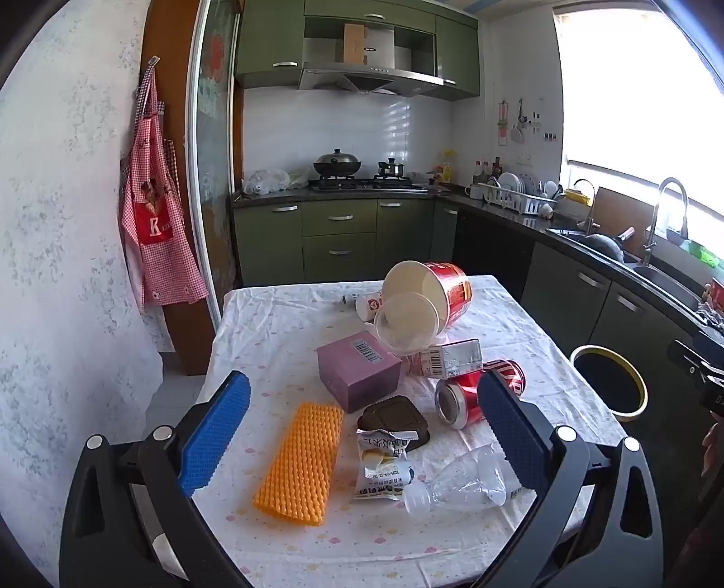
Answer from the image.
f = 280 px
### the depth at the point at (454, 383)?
Somewhere near 28.7 cm.

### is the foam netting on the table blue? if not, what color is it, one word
Orange

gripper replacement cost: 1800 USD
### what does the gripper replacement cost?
The gripper replacement costs 1800 USD.

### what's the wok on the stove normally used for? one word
Cooking

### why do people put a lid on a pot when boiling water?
A lid traps heat so the water boils faster.

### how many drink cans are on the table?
There is one drink can on the table.

